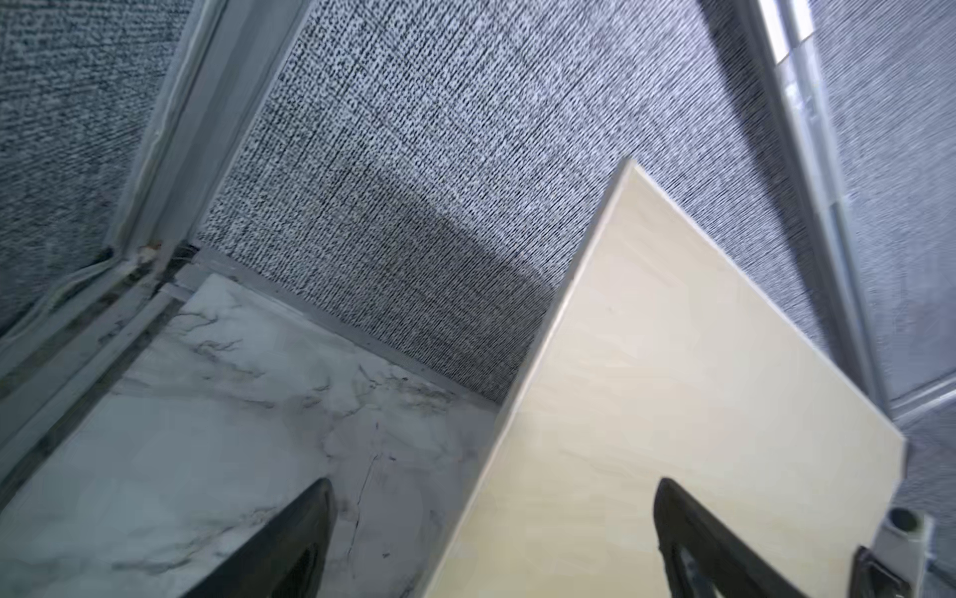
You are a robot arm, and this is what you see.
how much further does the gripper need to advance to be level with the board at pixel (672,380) Depth-wise, along the approach, the board lies in front of the fingers by 6.9 cm.
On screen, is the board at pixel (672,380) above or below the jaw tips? The board at pixel (672,380) appears above the jaw tips in the image.
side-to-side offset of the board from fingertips The off-center distance of the board from the gripper centerline is 9.1 cm to the right.
